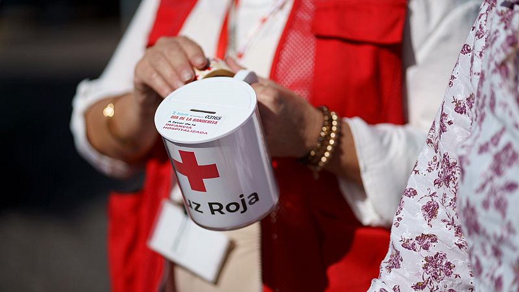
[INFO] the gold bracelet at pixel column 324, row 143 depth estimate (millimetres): 869
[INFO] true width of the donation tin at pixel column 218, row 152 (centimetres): 7.9
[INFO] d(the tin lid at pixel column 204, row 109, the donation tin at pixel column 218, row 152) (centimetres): 4.1
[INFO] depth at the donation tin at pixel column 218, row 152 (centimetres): 71.3
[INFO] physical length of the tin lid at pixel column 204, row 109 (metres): 0.087
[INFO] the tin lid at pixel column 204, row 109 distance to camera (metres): 0.731
